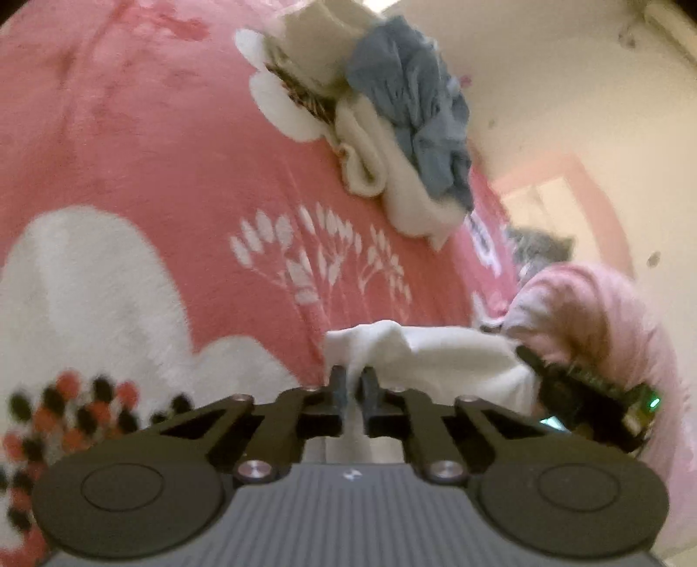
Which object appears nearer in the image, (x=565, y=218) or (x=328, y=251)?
(x=328, y=251)

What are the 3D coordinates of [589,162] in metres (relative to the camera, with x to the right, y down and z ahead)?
(1.166, -0.630, 1.130)

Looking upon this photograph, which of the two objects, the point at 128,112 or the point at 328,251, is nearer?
the point at 128,112

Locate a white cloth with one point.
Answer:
(436, 358)

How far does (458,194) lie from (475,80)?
1.602m

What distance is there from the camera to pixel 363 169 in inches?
12.40

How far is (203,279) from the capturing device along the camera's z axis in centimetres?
15.3

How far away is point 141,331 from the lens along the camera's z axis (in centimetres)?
11.8

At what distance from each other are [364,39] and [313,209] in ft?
0.763

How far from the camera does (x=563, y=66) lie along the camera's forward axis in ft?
3.799

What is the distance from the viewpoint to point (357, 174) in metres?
0.306

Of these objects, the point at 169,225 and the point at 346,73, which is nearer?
the point at 169,225

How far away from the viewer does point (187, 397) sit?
4.94 inches

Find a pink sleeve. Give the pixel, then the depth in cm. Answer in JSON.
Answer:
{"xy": [610, 314], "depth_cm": 41.3}

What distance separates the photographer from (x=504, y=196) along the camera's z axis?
1369 millimetres

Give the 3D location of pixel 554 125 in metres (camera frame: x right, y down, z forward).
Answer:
(1.068, -0.863, 1.239)

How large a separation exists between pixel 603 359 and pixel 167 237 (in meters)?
0.629

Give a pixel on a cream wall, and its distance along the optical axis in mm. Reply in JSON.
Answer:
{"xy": [566, 87], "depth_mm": 1174}

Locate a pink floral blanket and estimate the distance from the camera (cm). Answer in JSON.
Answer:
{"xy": [174, 175], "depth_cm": 15.6}

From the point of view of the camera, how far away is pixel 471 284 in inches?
21.02

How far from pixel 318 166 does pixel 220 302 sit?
0.560ft
